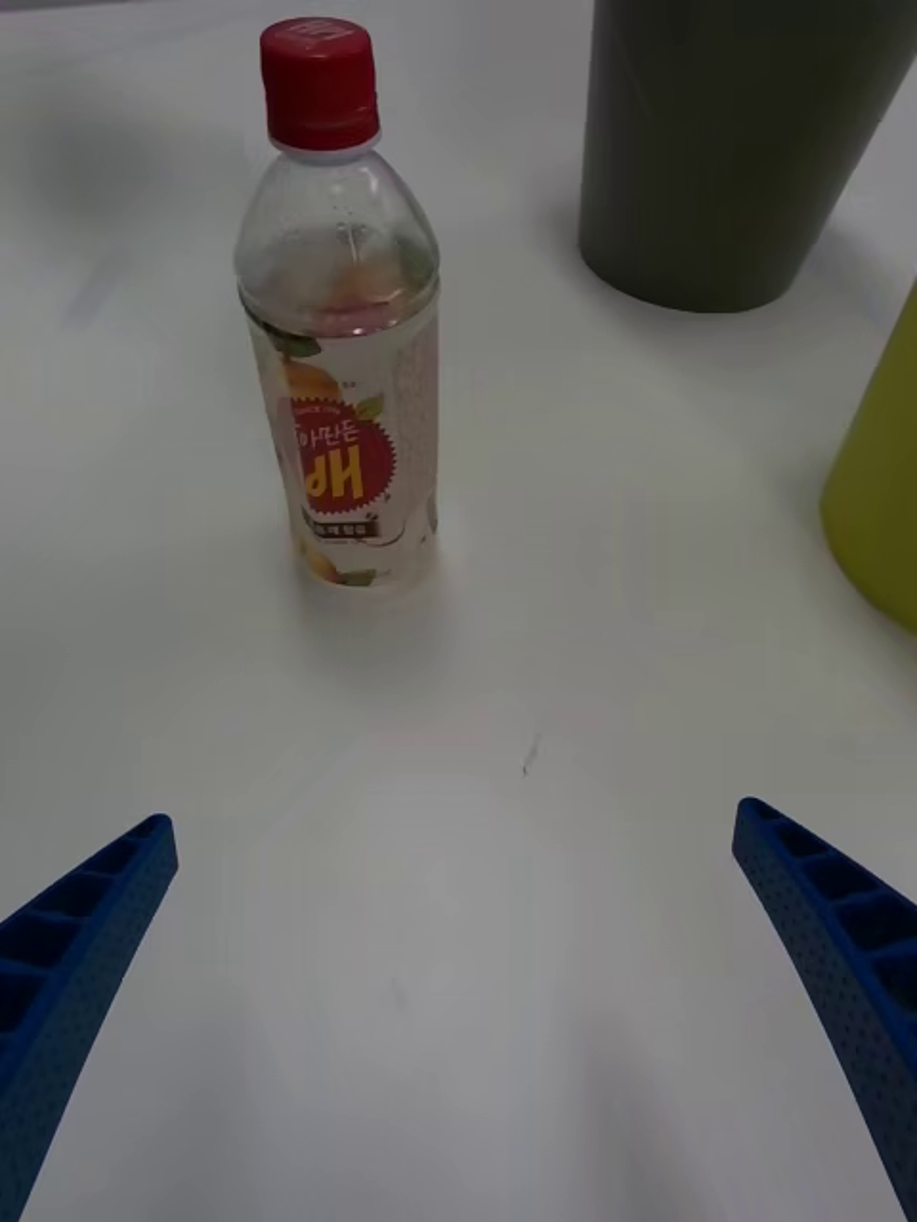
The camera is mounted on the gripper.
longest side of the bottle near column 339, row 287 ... 20 centimetres
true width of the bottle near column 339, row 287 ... 6 centimetres
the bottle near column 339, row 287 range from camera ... 22 centimetres
